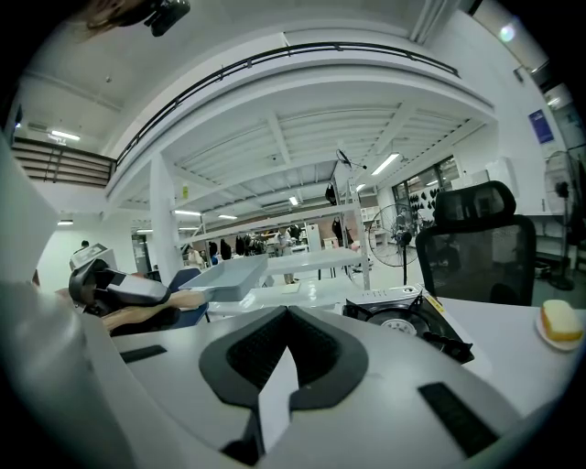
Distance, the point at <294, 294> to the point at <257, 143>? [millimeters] 2375 millimeters
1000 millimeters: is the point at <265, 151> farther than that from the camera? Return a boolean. true
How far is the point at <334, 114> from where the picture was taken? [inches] 62.5 inches
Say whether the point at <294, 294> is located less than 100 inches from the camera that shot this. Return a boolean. true
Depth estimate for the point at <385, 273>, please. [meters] 2.711 meters
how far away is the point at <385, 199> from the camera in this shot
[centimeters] 397.6 centimeters
